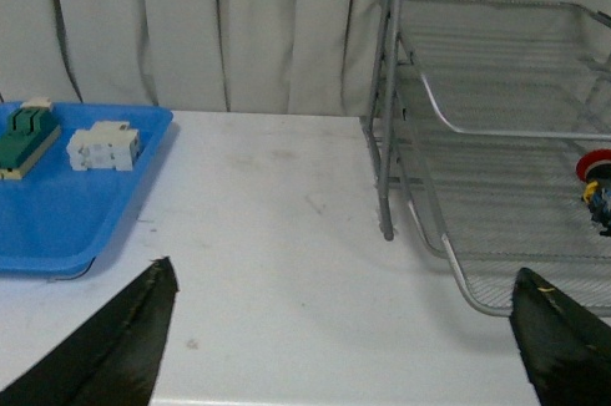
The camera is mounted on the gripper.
* **depth to the green block @ (20, 137):** 611 millimeters
* **width (the white block @ (105, 148)):** 84 millimeters
